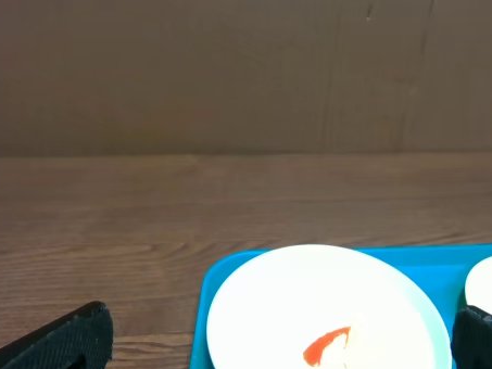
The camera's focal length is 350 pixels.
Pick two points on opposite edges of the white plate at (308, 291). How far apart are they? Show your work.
Physical size ≈ 18.4 cm
Edges: (209, 317), (440, 317)
Size in pixels = 440 - 209 = 231 px
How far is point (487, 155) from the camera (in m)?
0.65
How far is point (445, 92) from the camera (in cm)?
60.1
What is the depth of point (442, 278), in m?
0.35
